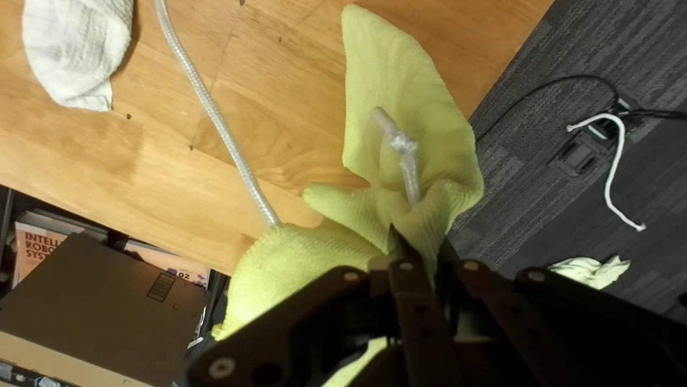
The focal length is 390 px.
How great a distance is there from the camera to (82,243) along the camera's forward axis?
87.8cm

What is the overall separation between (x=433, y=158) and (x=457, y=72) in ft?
0.745

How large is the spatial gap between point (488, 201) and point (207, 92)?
1.388 meters

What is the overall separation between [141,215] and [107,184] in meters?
0.049

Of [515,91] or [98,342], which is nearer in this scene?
[98,342]

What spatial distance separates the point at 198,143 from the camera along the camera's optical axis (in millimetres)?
410

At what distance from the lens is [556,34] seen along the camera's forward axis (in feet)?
4.060

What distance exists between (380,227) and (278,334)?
0.304ft

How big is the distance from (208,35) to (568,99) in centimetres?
134.3

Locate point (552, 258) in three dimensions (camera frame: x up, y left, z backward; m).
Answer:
(-0.272, -0.902, -1.712)

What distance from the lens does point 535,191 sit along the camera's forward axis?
1.539 m

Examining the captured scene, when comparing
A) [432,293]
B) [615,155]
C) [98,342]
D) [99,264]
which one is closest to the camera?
[432,293]

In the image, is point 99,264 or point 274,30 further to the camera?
point 99,264

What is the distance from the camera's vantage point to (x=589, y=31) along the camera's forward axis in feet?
4.031

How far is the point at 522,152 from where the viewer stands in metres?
1.452

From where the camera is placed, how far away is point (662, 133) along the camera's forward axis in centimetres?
140.1

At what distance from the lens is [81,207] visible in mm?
453

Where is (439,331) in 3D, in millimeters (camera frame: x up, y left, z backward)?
(-31, -22, -89)

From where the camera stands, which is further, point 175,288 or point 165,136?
point 175,288

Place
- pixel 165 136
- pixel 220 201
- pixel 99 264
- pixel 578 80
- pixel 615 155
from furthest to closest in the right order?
pixel 615 155 > pixel 578 80 > pixel 99 264 > pixel 220 201 > pixel 165 136

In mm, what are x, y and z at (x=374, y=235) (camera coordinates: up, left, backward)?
(-18, -14, -178)

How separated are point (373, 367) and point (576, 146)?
1.602 metres

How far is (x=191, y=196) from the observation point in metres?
0.446
